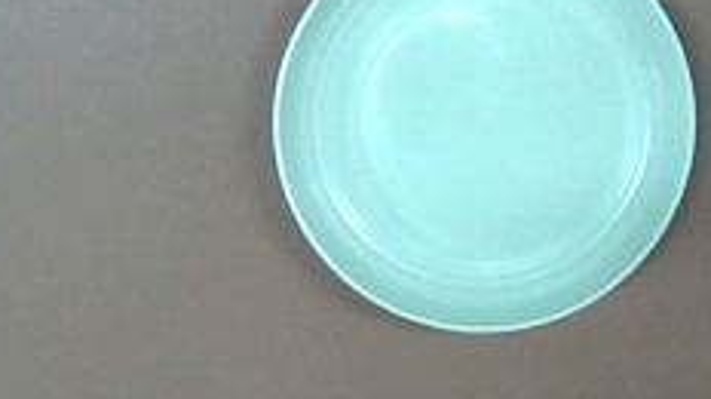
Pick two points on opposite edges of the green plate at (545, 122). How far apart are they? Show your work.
True span ≈ 18.6 cm
Edges: (274, 122), (694, 122)
Apparent span = 694 − 274 = 420 px
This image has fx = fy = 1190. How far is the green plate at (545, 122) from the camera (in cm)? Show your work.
Depth = focal length × true span / apparent span = 1190 × 18.6 / 420 = 52.7 cm
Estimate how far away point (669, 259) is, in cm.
55.0
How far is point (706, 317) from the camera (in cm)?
55.4
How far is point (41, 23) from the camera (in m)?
0.539
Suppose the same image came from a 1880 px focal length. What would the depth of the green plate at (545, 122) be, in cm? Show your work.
Depth = focal length × true span / apparent span = 1880 × 18.6 / 420 = 83.3 cm
